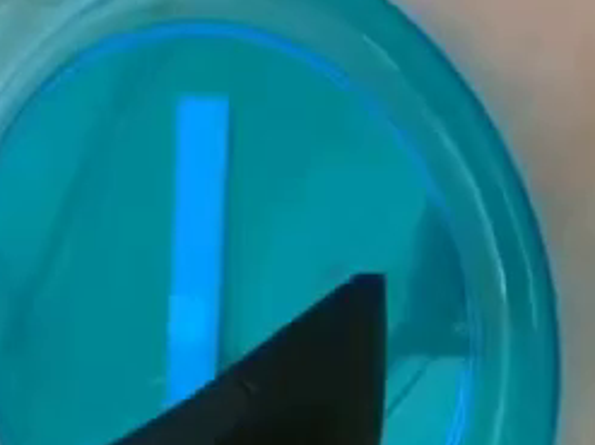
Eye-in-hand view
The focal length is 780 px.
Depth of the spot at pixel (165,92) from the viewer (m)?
Around 0.160 metres
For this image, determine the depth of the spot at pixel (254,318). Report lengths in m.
Around 0.154 metres
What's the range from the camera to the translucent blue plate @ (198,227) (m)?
Around 0.158 metres
